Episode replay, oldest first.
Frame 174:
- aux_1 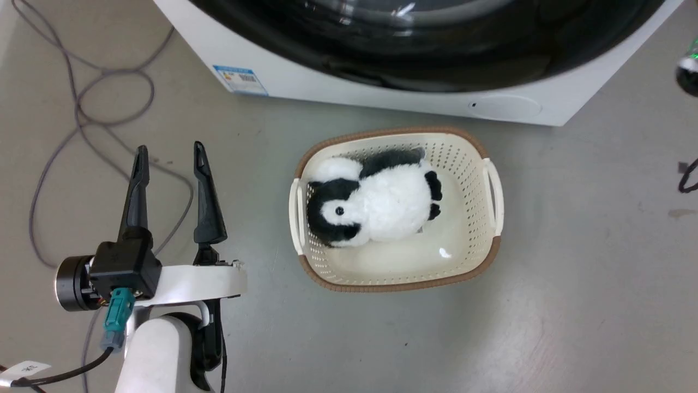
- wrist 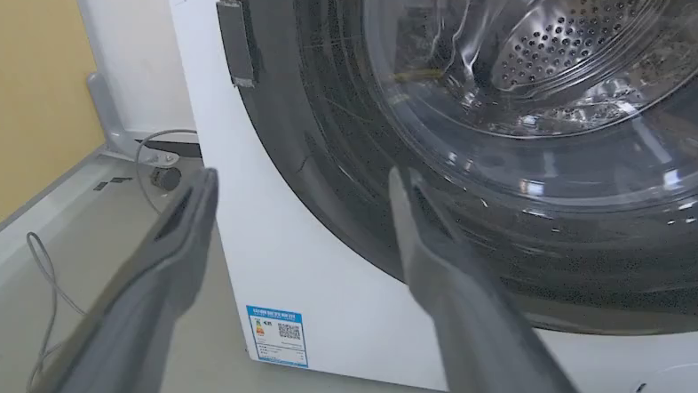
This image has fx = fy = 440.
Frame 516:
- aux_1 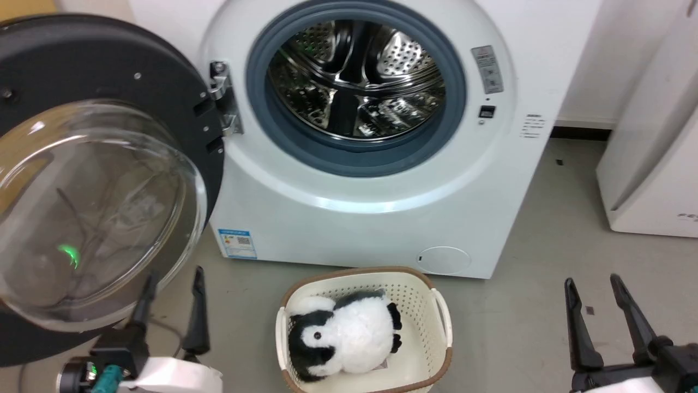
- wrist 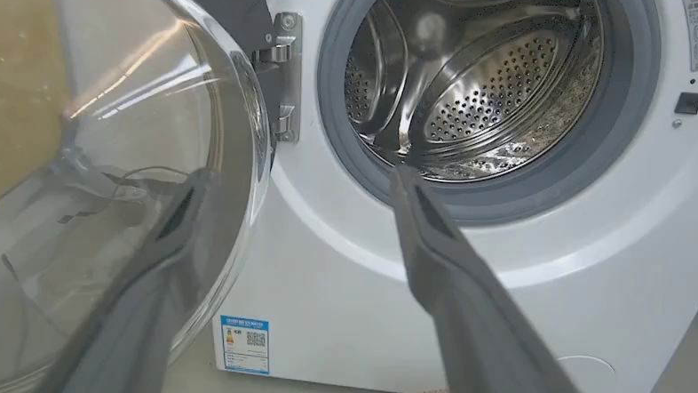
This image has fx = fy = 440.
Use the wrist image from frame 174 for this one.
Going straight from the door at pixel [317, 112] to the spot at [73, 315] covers 0.63m.
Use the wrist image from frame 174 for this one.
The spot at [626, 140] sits 0.36m from the camera.
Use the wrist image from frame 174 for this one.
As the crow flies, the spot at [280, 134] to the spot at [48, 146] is 0.76m.
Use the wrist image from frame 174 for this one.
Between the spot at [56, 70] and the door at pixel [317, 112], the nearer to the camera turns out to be the door at pixel [317, 112].
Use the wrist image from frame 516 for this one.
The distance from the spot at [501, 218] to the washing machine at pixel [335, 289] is 0.22m.
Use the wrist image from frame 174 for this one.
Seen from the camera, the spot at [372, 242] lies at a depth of 0.38m.
